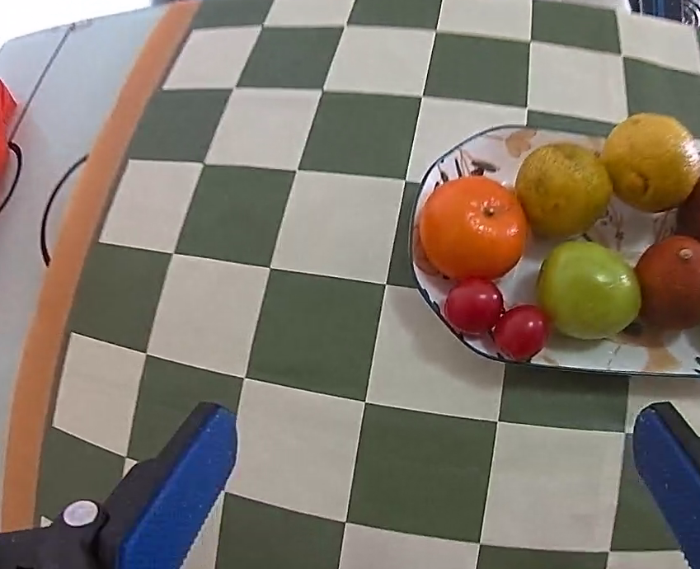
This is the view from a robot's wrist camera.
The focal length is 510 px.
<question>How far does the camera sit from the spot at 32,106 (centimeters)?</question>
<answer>45.5 cm</answer>
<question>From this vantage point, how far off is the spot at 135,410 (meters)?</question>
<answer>0.320 m</answer>
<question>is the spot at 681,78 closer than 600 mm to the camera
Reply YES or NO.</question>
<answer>YES</answer>
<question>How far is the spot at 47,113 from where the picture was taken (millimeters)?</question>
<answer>443 mm</answer>
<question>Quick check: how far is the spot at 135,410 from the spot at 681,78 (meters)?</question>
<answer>0.489 m</answer>
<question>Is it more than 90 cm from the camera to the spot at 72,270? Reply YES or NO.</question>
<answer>NO</answer>
